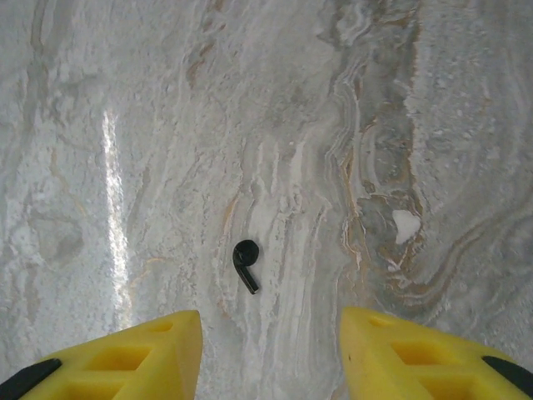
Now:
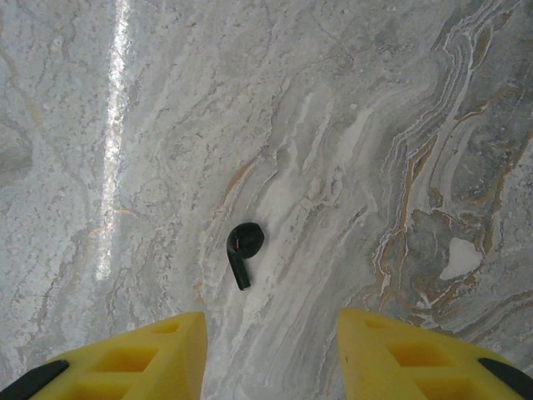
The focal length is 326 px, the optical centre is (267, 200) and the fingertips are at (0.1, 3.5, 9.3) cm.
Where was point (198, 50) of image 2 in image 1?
[182, 137]
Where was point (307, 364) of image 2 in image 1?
[324, 346]
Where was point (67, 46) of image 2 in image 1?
[98, 158]
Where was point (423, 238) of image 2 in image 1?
[372, 217]
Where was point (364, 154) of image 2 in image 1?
[309, 171]
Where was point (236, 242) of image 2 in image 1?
[239, 255]
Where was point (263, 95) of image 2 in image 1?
[231, 153]
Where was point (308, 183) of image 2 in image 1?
[278, 202]
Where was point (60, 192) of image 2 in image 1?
[105, 258]
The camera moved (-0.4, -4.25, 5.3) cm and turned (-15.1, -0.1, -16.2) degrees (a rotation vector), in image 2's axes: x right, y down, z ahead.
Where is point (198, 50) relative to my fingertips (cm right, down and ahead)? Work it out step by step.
In image 1: (182, 137)
Lens distortion: small
With the camera's turn undone = (182, 137) rotated by (15.1, 0.1, 16.2) degrees = (210, 17)
Disparity in y = 17 - 50 = -33 px
Pixels from centre = 17 - 200 = -183 px
Depth = (focal length * move down - pixels from centre * move ahead) / disparity = (326 * (-4.25) - (-183) * 5.3) / (-33) = (-1385.5 - (-969.9)) / (-33) = -415.6 / (-33) = 12.6 cm
Right of the camera = (x - centre x) * depth / focal length = (198 - 267) * 12.6 / 326 = -2.7 cm
Down from the camera = (y - centre y) * depth / focal length = (50 - 200) * 12.6 / 326 = -5.8 cm
Offset = (right, down, depth) - fingertips = (-2.7, -5.8, 12.6) - (0.1, 3.5, 9.3) = (-2.8, -9.3, 3.3) cm
Is that point where the fingertips would close? no
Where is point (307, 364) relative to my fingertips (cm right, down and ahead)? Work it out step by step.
In image 1: (324, 346)
Lens distortion: small
With the camera's turn undone = (324, 346) rotated by (15.1, 0.1, 16.2) degrees = (292, 262)
Disparity in y = 262 - 364 = -102 px
Pixels from centre = 262 - 200 = 62 px
Depth = (focal length * move down - pixels from centre * move ahead) / disparity = (326 * (-4.25) - 62 * 5.3) / (-102) = (-1385.5 - 328.6) / (-102) = -1714.1 / (-102) = 16.8 cm
Right of the camera = (x - centre x) * depth / focal length = (307 - 267) * 16.8 / 326 = 2.1 cm
Down from the camera = (y - centre y) * depth / focal length = (364 - 200) * 16.8 / 326 = 8.5 cm
Offset = (right, down, depth) - fingertips = (2.1, 8.5, 16.8) - (0.1, 3.5, 9.3) = (2.0, 5.0, 7.5) cm
Is that point where the fingertips would close? no
